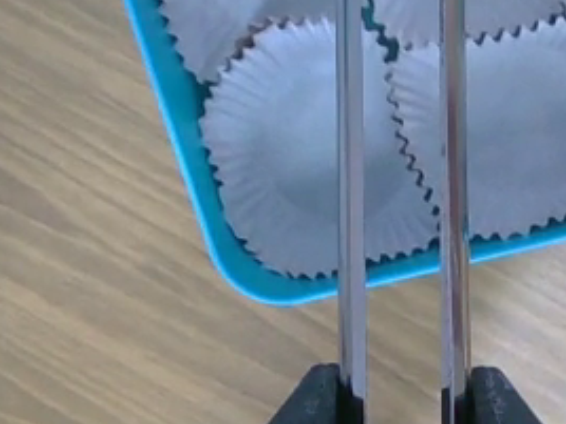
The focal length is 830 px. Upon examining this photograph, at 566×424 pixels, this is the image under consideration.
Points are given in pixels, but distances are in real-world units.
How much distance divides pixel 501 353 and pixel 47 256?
16.5 cm

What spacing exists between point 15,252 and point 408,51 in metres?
0.16

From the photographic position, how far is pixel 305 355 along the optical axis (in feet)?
0.98

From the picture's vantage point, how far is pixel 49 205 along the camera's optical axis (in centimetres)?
30.6

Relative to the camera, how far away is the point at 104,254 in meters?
0.31

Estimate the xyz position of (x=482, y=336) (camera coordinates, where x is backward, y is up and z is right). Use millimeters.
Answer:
(-282, -44, 70)

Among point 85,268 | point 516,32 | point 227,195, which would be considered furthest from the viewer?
point 85,268

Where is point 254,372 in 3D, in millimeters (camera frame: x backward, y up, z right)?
(-303, -59, -10)

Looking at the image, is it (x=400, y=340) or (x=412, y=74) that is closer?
(x=412, y=74)

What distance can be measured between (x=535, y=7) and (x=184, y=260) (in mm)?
146

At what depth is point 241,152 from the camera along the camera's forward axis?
26.0 cm

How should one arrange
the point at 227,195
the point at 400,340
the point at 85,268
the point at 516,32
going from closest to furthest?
the point at 516,32 → the point at 227,195 → the point at 400,340 → the point at 85,268

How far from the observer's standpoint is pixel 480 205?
0.25 m

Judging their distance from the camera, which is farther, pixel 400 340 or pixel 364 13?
pixel 400 340

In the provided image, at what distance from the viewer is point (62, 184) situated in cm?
30.3

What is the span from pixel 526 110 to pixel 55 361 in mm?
194

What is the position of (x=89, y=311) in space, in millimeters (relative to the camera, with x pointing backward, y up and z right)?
(-312, -37, -69)

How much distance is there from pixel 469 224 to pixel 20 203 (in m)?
0.16

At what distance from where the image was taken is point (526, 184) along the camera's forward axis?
0.803ft

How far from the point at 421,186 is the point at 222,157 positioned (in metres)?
0.06

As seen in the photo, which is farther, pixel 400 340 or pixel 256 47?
pixel 400 340

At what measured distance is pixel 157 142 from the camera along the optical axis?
0.29m

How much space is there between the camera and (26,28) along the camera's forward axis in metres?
0.29
